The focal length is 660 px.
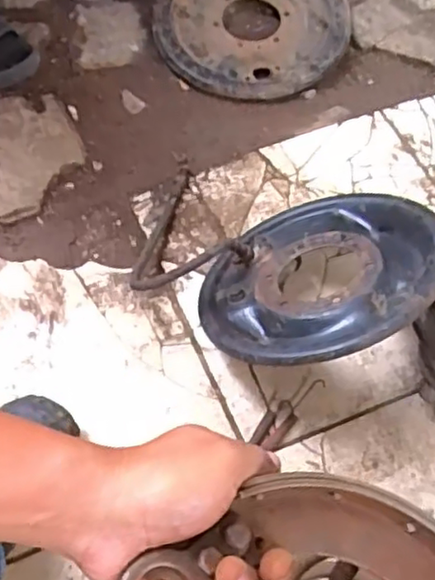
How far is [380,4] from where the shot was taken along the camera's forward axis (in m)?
1.076

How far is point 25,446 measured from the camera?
0.941ft

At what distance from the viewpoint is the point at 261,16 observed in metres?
1.081

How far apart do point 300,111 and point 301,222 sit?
24.3cm

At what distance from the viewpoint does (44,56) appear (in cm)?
102.5

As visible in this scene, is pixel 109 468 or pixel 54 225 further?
pixel 54 225

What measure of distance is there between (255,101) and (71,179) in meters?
0.301

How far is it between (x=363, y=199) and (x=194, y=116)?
1.065 ft

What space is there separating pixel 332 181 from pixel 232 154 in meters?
0.145

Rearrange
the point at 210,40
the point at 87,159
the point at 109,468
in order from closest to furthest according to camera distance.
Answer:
1. the point at 109,468
2. the point at 87,159
3. the point at 210,40

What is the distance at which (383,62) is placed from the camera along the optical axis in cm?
102.6

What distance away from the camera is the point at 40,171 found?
897 mm

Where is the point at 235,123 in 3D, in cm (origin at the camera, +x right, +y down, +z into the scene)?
(2.4, -24.4, 97.9)

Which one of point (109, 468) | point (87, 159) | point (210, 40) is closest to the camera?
point (109, 468)

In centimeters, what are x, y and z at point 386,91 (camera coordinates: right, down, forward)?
(24.8, -29.4, 100.3)

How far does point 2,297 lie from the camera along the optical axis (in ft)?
2.639

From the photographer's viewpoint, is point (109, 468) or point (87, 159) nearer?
point (109, 468)

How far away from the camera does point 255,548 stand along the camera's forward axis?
1.101 feet

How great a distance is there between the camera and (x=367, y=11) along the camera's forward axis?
1066 mm

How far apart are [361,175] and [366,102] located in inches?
5.03

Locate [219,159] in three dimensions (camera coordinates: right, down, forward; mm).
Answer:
(0, -185, 943)

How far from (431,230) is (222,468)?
18.50 inches
